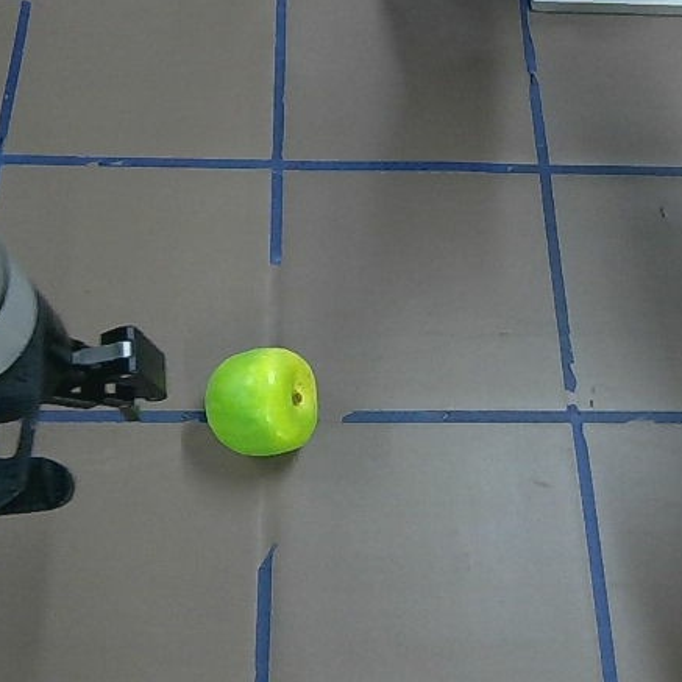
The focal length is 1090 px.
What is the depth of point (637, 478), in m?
0.839
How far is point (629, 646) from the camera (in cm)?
77.6
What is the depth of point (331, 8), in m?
1.067
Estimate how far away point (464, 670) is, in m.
0.768
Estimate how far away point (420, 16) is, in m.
1.065
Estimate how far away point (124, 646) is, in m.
0.763
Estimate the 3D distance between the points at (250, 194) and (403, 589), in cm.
36.0
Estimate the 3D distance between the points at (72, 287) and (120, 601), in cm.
26.3
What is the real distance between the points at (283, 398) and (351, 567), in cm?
13.5
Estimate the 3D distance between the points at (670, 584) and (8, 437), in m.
0.510
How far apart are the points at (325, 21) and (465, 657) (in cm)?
59.6
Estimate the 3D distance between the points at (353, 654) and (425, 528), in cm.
10.5
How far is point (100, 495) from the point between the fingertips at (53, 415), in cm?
15.7
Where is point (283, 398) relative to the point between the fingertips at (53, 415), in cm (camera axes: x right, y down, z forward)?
13.5, 0.4, 11.1
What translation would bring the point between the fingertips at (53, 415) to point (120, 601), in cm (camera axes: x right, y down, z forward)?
2.0, 14.7, 9.9
